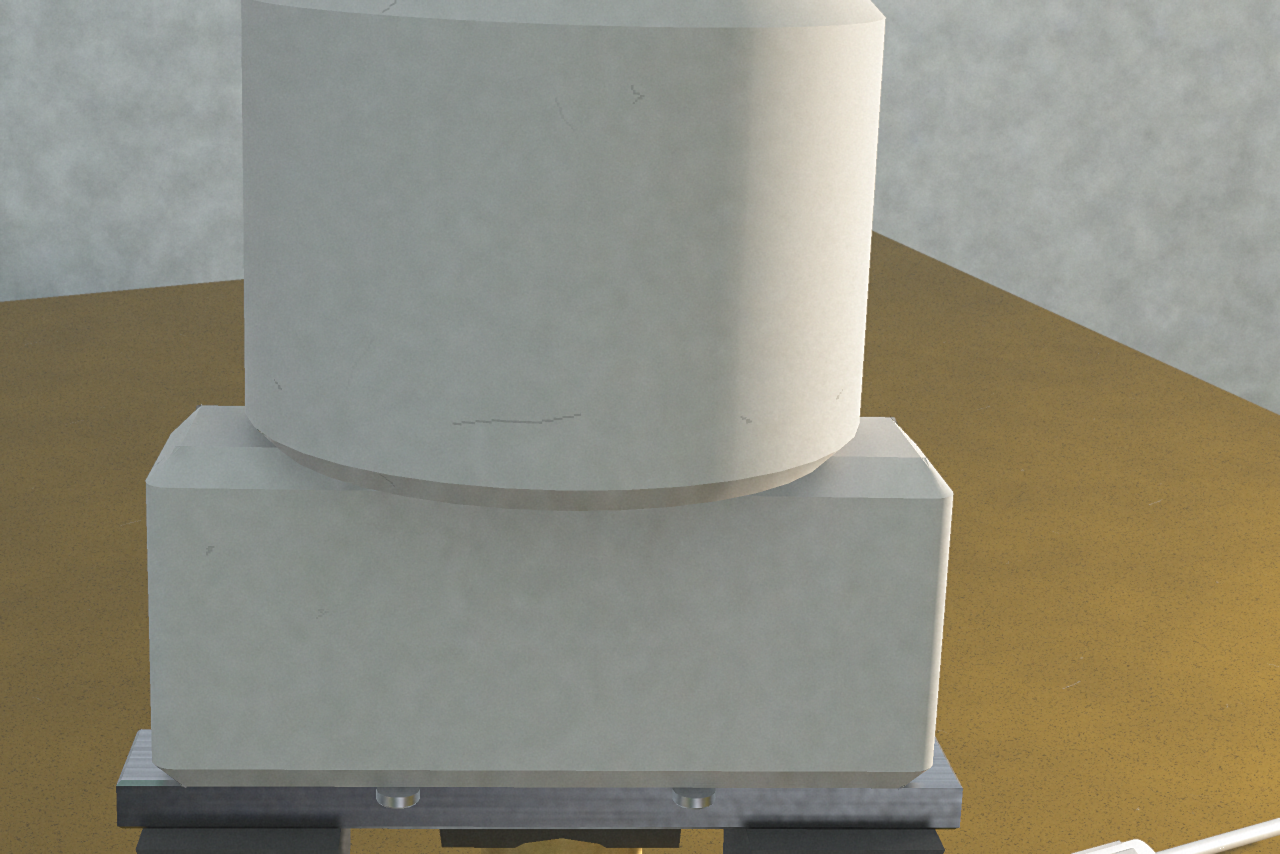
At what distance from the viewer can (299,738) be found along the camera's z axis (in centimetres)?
23.7

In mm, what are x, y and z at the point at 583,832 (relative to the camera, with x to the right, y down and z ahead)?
(-16, 117, 611)

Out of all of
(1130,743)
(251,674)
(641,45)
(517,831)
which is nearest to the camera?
(641,45)

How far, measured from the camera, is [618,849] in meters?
0.625

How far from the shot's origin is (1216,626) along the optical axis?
1.027 m

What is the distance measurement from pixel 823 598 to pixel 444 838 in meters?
0.397

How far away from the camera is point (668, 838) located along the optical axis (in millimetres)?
615

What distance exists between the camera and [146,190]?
3.700 metres

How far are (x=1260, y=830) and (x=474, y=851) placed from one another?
30.3 cm

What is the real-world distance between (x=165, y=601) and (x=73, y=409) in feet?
3.682

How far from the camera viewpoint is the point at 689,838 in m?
0.830

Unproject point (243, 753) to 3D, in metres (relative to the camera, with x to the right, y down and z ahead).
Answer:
(-0.044, 0.036, 0.237)

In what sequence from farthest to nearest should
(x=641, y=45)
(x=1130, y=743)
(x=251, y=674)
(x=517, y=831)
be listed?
1. (x=1130, y=743)
2. (x=517, y=831)
3. (x=251, y=674)
4. (x=641, y=45)

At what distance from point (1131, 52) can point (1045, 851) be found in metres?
2.938

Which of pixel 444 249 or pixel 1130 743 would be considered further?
pixel 1130 743

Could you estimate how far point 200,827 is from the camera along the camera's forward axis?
244 mm

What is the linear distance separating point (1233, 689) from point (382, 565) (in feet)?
2.607

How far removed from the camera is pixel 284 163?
21.4 cm

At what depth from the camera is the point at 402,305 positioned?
0.680 ft

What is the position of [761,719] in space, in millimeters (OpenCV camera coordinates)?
(14, 33, 240)

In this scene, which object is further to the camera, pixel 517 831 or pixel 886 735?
pixel 517 831

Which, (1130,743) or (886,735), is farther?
(1130,743)

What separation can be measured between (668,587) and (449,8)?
2.78 inches
